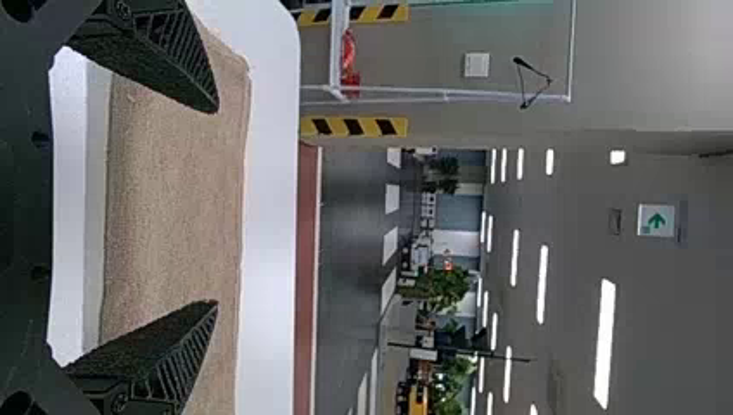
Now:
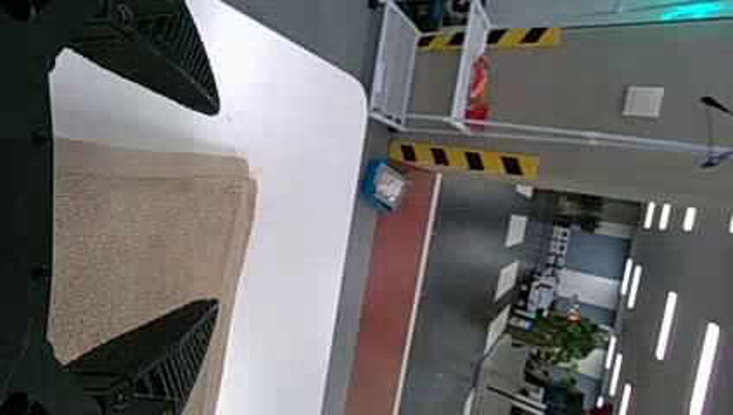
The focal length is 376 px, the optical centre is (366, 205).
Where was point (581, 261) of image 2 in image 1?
[448, 221]
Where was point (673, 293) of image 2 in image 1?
[517, 230]
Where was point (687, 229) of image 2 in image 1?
[519, 177]
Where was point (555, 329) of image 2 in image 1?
[436, 281]
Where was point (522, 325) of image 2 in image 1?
[409, 284]
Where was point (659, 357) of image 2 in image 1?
[513, 283]
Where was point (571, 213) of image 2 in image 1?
[434, 179]
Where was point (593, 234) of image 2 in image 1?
[454, 195]
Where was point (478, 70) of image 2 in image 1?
[346, 42]
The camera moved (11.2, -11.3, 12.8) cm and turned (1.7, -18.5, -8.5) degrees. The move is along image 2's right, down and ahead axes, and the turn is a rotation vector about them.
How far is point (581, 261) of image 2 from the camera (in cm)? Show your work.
Match in image 1: (448, 221)
Lens distortion: small
Without the rotation = (448, 221) rotated by (-1.7, 18.5, 8.5) degrees = (585, 259)
Parallax in x = 585 − 581 = 4 px, too small to triangulate
Depth by eye ≈ 1180.3 cm
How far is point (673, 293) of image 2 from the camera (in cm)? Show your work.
Match in image 1: (517, 230)
Lens distortion: small
Without the rotation = (517, 230) rotated by (-1.7, 18.5, 8.5) degrees = (678, 285)
Parallax in y = 285 − 293 = -8 px, too small to triangulate
Depth by eye ≈ 634.7 cm
